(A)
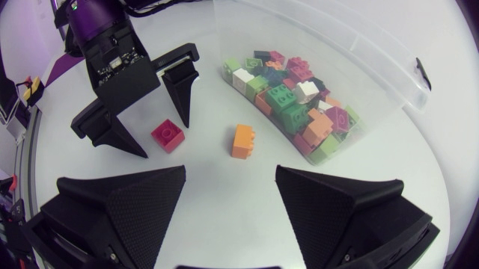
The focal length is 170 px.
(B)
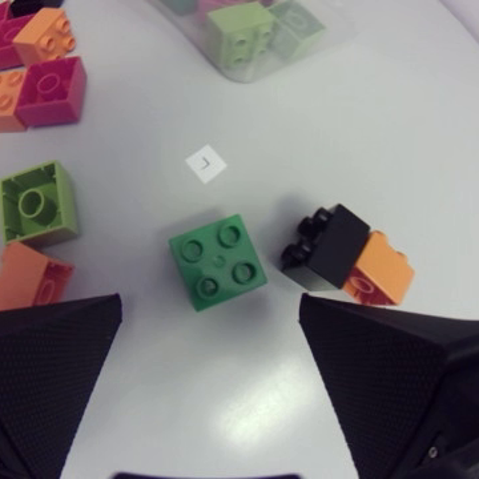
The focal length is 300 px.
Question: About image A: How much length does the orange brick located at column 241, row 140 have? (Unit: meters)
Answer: 0.042 m.

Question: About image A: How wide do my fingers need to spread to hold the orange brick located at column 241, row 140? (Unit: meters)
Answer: 0.023 m.

